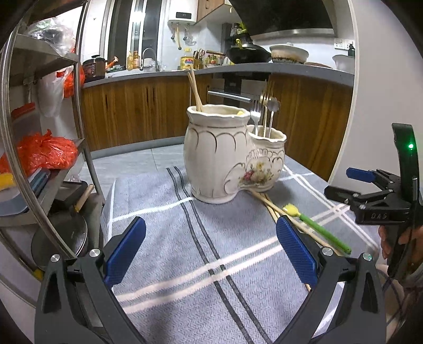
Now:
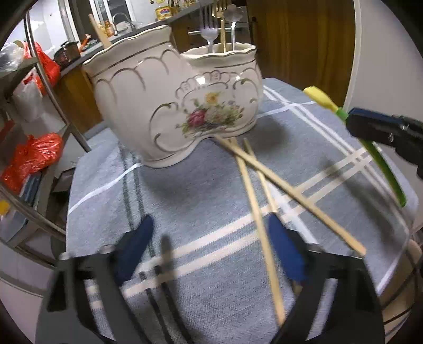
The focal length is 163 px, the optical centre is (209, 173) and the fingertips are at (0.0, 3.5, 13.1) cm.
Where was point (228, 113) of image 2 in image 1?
[264, 176]
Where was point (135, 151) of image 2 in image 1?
[195, 188]
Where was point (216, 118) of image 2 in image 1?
[256, 178]
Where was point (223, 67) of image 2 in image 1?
[270, 147]
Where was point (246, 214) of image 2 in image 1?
[274, 236]
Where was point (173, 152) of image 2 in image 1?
[227, 194]
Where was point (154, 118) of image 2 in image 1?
[232, 170]
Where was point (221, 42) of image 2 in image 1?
[263, 125]
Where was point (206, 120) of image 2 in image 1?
[251, 178]
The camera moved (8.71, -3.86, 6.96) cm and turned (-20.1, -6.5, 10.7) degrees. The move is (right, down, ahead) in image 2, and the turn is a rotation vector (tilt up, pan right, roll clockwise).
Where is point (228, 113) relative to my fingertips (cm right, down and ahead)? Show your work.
In image 1: (264, 176)
Lens distortion: small
With the camera's turn undone = (264, 176) rotated by (20.1, 6.5, -10.7) degrees = (284, 102)
Parallax in x = 284 − 228 = 56 px
Pixels from centre = 284 − 209 = 75 px
Depth = (focal length × move right − pixels from centre × move ahead) ÷ parallax = (163 × 8.71 − 75 × 6.96) ÷ 56 = (1419.73 − 522) ÷ 56 = 897.73 ÷ 56 = 16.0 cm
Right of the camera ≈ 2.0 cm
Down from the camera ≈ -6.3 cm
From the fingertips = (right, down, depth) − fingertips = (2.0, -6.3, 16.0) − (0.0, 3.5, 13.1) = (2.0, -9.8, 2.9) cm
Would the fingertips close on that exact spot? no
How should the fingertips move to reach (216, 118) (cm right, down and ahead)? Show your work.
In image 1: (256, 178)
Lens distortion: small
With the camera's turn undone = (256, 178) rotated by (20.1, 6.5, -10.7) degrees = (275, 106)
Parallax in x = 275 − 216 = 59 px
Pixels from centre = 275 − 209 = 66 px
Depth = (focal length × move right − pixels from centre × move ahead) ÷ parallax = (163 × 8.71 − 66 × 6.96) ÷ 59 = (1419.73 − 459.36) ÷ 59 = 960.37 ÷ 59 = 16.3 cm
Right of the camera ≈ 0.7 cm
Down from the camera ≈ -5.7 cm
From the fingertips = (right, down, depth) − fingertips = (0.7, -5.7, 16.3) − (0.0, 3.5, 13.1) = (0.7, -9.2, 3.2) cm
Would the fingertips close on that exact spot? no
